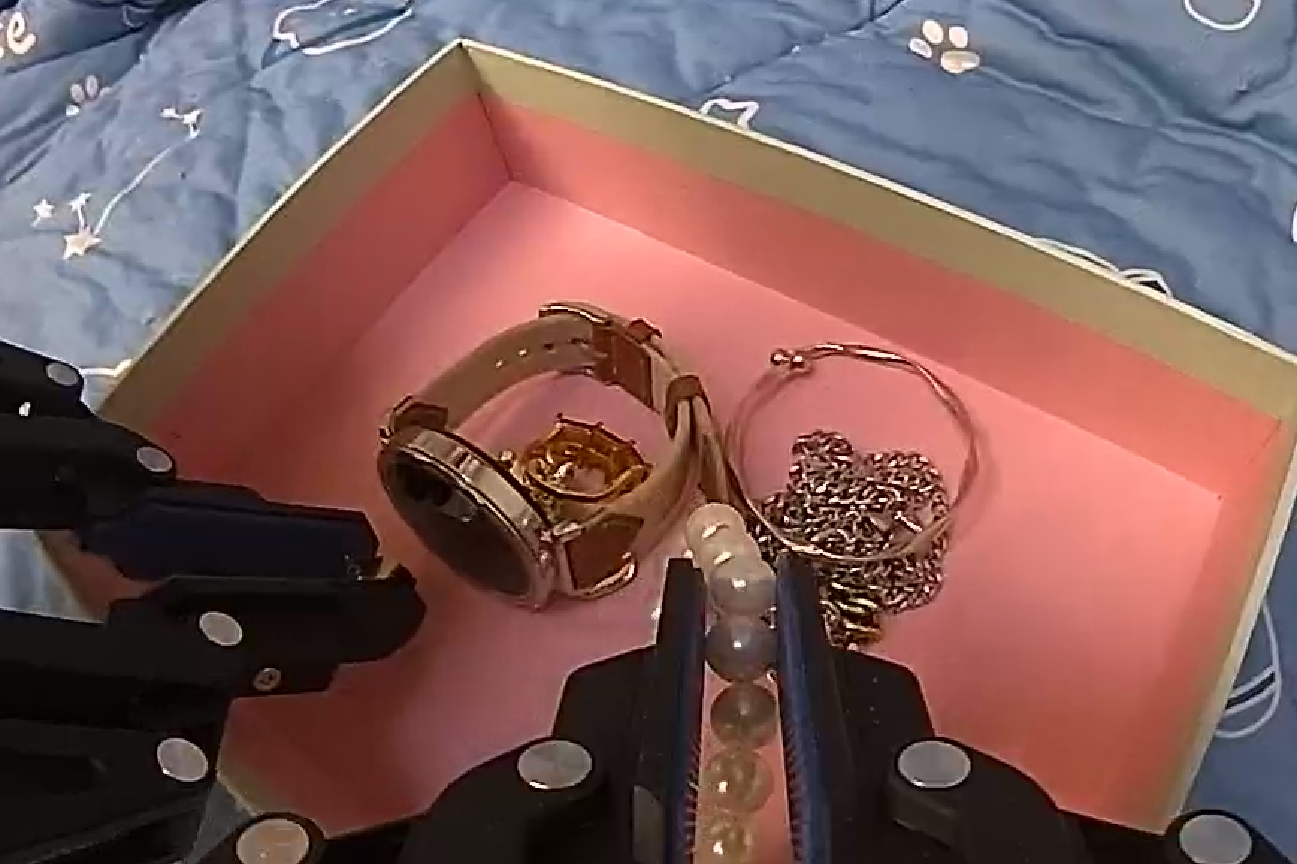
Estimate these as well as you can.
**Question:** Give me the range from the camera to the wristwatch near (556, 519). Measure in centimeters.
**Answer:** 15.8 centimeters

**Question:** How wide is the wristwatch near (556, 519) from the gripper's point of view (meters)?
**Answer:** 0.062 meters

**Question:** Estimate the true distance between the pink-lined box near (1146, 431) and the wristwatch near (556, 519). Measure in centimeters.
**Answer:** 11.6 centimeters

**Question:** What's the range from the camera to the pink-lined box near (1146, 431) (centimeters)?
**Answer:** 17.1 centimeters

